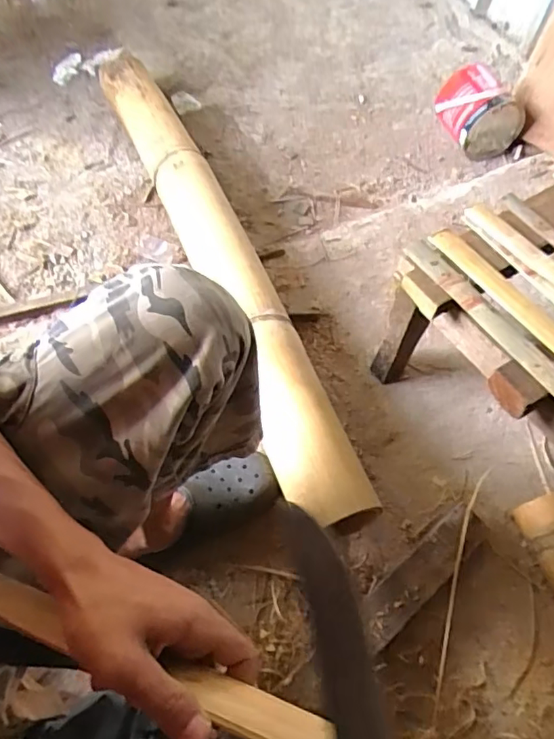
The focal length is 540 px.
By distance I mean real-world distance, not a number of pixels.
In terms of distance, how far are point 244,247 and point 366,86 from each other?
2.672 feet

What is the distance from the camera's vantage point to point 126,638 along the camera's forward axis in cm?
29.9

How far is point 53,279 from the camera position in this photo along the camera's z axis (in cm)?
109.9

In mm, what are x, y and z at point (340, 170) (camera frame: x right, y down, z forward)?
(154, -483, 1321)

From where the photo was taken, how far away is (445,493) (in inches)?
35.24

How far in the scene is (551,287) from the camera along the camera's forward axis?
711 mm

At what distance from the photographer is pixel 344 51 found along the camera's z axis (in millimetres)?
1576

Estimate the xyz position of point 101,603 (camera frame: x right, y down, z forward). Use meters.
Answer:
(-0.101, 0.134, 0.312)

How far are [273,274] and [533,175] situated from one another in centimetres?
70.9

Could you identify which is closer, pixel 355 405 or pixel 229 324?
pixel 229 324

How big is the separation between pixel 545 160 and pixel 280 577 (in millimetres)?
1144

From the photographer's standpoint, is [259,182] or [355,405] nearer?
[355,405]

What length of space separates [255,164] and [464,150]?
51.8 cm

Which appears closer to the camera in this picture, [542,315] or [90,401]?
[90,401]

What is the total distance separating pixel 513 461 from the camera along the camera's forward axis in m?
0.909

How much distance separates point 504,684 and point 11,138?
1.488m

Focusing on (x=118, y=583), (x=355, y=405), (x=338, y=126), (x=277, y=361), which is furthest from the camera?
(x=338, y=126)

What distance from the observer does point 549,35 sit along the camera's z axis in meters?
1.321

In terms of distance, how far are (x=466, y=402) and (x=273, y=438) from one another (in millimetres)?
386

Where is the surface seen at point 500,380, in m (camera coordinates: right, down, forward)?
(0.266, 0.013, 0.646)

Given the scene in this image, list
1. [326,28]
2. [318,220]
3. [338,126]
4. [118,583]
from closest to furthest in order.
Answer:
1. [118,583]
2. [318,220]
3. [338,126]
4. [326,28]

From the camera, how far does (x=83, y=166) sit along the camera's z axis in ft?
4.152

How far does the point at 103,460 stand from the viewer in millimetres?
416
